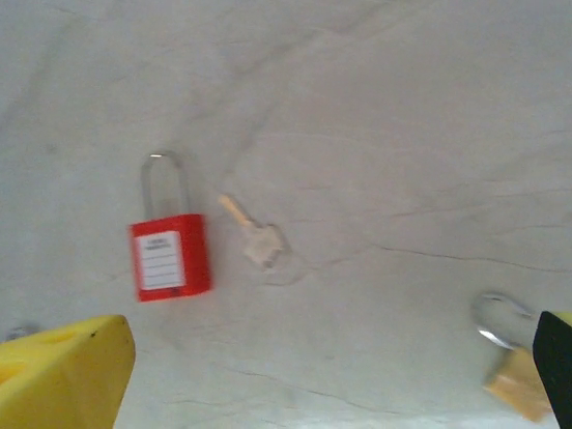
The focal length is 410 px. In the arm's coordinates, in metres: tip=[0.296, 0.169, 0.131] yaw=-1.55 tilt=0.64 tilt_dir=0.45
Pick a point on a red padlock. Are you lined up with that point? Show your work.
Red padlock: pixel (169, 247)
Where the gripper would land if lowered vertically: (402, 275)
Error right in the picture ≈ -0.124 m
Error up in the picture ≈ 0.015 m
Picture right, in the arm's axes = (cos(yaw), sin(yaw)) = (cos(-1.55), sin(-1.55)) = (0.021, -1.000)
Picture up, in the arm's axes = (-sin(yaw), cos(yaw)) = (1.000, 0.021)
Move = error right * picture right + error up * picture up = -0.124 * (0.021, -1.000) + 0.015 * (1.000, 0.021) = (0.012, 0.124) m
Goal = tip + move = (0.296, 0.169) + (0.012, 0.124) = (0.308, 0.293) m
Distance to move = sqrt(0.012^2 + 0.124^2) = 0.125 m
Lined up (within 0.02 m)? 0.125 >= 0.02, so no
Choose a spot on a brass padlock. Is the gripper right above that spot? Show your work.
Brass padlock: pixel (514, 381)
Where the gripper would land if lowered vertically: (402, 275)
Error right in the picture ≈ 0.049 m
Error up in the picture ≈ -0.045 m
Picture right, in the arm's axes = (cos(yaw), sin(yaw)) = (cos(-1.55), sin(-1.55)) = (0.021, -1.000)
Picture up, in the arm's axes = (-sin(yaw), cos(yaw)) = (1.000, 0.021)
Move = error right * picture right + error up * picture up = 0.049 * (0.021, -1.000) + (-0.045) * (1.000, 0.021) = (-0.044, -0.050) m
Goal = tip + move = (0.296, 0.169) + (-0.044, -0.050) = (0.252, 0.119) m
Distance to move = sqrt((-0.044)^2 + (-0.050)^2) = 0.067 m
Lined up (within 0.02 m)? 0.067 >= 0.02, so no
